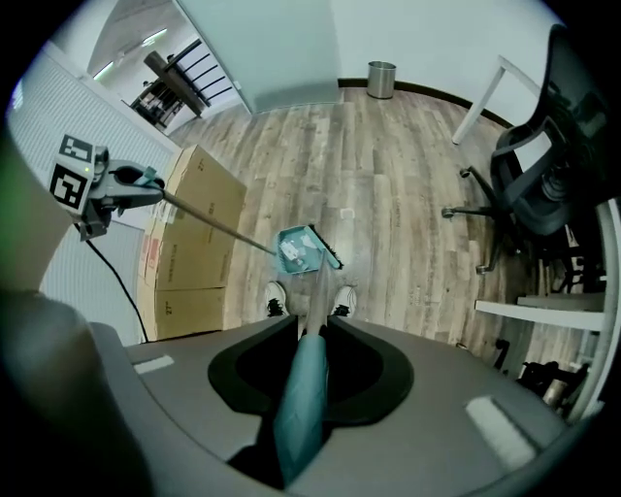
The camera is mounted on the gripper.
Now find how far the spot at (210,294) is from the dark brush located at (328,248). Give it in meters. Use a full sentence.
Between the dark brush located at (328,248) and the spot at (210,294), the distance is 0.707 meters.
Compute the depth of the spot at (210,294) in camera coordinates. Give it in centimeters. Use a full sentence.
In this image, the depth of the spot at (210,294) is roughly 69.7 centimeters.
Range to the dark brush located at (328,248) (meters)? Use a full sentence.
Along the camera's viewing axis, the dark brush located at (328,248) is 0.740 meters out.
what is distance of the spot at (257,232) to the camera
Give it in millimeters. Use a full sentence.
Seen from the camera, the spot at (257,232) lies at a depth of 852 millimeters.
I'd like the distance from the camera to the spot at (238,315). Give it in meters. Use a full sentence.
In this image, the depth of the spot at (238,315) is roughly 0.780 meters.
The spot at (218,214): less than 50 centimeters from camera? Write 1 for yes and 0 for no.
0
